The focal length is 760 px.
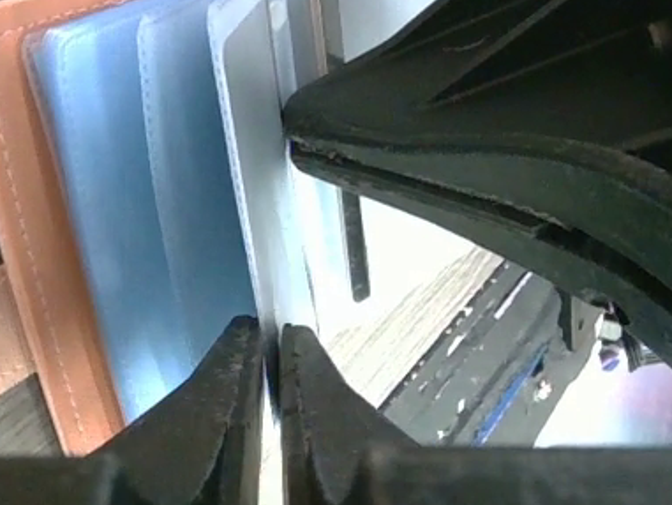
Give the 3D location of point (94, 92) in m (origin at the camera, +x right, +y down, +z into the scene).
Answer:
(-0.040, -0.026, 0.122)

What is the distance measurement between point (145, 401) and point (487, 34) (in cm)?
9.9

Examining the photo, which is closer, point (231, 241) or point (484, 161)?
point (484, 161)

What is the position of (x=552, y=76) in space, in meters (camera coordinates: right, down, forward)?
(0.037, -0.031, 0.135)

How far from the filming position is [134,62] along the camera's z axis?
128 millimetres

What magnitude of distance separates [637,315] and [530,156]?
32mm

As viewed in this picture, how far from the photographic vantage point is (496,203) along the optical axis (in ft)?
0.462

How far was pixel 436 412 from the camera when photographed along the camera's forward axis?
281 millimetres

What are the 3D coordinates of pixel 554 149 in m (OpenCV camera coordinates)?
(0.032, -0.015, 0.113)

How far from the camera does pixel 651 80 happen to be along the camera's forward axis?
12.3 centimetres

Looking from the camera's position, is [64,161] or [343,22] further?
[343,22]

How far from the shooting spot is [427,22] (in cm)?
15.6

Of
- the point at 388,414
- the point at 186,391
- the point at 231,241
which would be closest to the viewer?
the point at 186,391

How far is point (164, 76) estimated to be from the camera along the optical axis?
0.438 feet

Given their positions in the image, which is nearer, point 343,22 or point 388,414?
point 343,22

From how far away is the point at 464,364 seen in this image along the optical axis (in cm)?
29.4

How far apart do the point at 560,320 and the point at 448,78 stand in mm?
239

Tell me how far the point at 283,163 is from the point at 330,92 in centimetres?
2.0

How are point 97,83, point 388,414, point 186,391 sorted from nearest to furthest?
point 186,391 → point 97,83 → point 388,414

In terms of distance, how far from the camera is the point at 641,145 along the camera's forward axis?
0.108m

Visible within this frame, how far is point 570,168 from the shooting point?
0.111 metres

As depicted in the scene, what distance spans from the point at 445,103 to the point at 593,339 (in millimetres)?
297

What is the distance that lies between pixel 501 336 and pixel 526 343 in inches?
1.17
